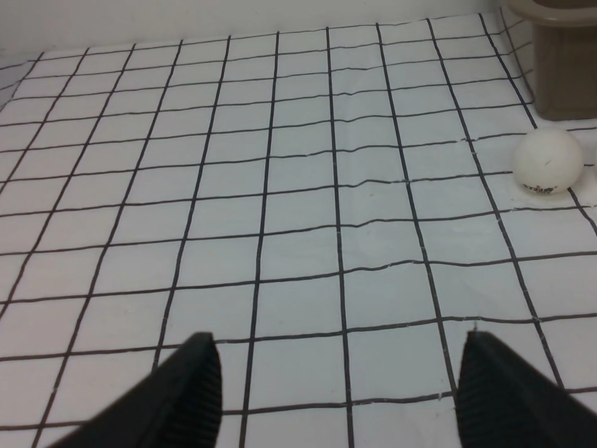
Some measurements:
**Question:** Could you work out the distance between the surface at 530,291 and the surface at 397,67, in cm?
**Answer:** Best guess: 26 cm.

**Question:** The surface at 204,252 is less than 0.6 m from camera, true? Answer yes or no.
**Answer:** Yes.

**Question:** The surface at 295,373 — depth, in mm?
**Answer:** About 268 mm from the camera.

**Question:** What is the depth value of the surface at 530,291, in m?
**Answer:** Looks like 0.29 m.

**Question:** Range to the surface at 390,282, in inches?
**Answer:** Roughly 12 in from the viewpoint.

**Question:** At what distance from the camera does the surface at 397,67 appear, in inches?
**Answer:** I'd say 19 in.

